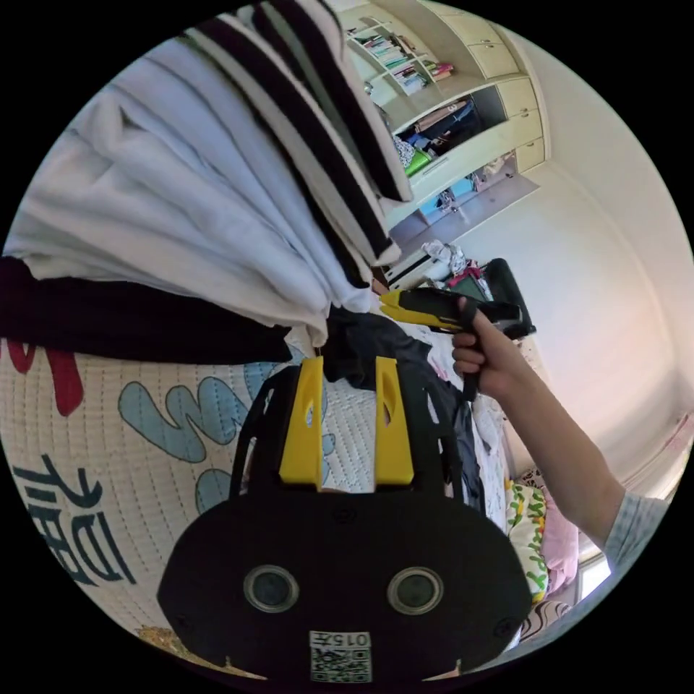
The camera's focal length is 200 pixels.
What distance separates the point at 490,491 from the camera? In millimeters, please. 585 mm
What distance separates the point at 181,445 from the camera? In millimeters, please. 101 mm
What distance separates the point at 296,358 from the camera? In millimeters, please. 219 mm
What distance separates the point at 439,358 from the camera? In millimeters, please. 721 mm
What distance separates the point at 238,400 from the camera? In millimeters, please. 152 mm
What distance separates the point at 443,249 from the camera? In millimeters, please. 1461 mm
